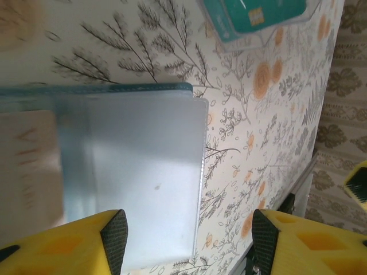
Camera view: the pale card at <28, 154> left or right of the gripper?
left
